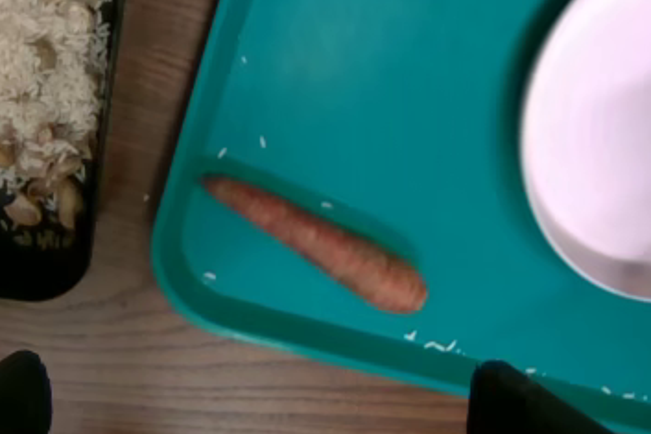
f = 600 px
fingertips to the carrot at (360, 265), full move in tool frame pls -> right: 4.8 cm, down: 9.3 cm, forward: 16.6 cm
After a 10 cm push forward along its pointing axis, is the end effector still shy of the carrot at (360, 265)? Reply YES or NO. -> YES
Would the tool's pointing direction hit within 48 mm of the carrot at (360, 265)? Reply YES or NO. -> NO
